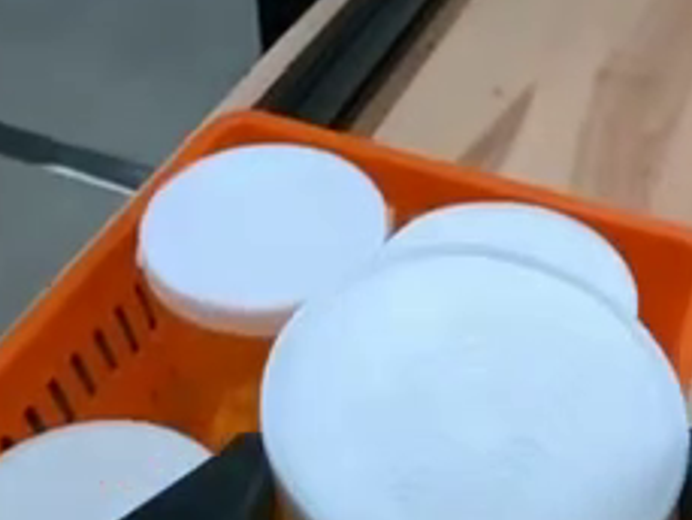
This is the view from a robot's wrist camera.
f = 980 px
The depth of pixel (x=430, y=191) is 21 cm.
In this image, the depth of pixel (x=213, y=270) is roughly 17 cm.
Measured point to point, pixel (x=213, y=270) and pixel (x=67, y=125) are 162 cm apart.
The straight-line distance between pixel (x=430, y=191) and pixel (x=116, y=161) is 148 cm.
